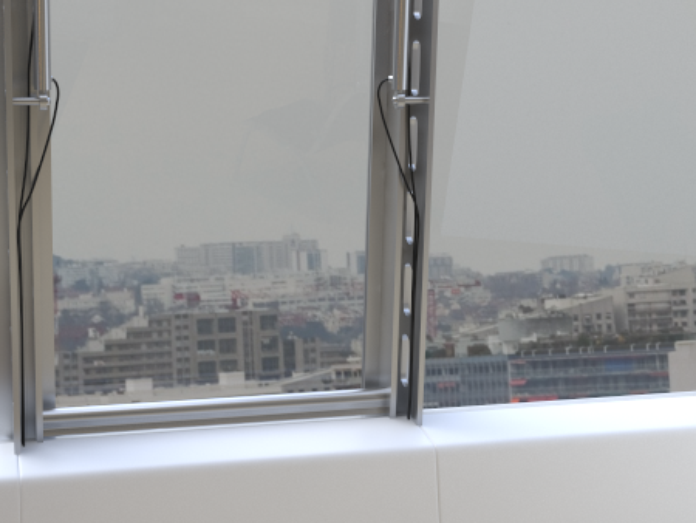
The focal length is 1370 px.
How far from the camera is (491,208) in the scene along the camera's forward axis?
5664mm

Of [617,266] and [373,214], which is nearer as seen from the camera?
[373,214]

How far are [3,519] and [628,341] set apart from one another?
273cm

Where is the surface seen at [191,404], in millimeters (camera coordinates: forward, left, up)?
(5363, 609, -554)

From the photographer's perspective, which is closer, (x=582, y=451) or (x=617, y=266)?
(x=582, y=451)

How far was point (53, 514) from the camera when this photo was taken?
489 cm

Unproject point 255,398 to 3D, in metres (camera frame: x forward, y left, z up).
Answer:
(5.44, 0.36, -0.54)

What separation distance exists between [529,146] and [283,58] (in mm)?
1104

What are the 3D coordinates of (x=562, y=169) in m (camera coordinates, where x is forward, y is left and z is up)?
(5.70, -0.90, 0.38)

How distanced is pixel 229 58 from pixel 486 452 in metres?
1.81

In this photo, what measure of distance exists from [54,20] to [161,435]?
1610mm

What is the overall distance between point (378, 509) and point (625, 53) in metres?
2.13

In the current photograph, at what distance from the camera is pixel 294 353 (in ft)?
18.4

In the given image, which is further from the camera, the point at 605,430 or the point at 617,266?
the point at 617,266

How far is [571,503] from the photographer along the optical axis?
17.7ft

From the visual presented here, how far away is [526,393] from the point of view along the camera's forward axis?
5.91 m

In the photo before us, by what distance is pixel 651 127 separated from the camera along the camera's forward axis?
18.9ft

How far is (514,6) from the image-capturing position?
5.49 meters

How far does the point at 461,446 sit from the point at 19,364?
1.72 metres

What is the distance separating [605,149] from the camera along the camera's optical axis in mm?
5732

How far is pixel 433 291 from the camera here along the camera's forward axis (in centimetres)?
569
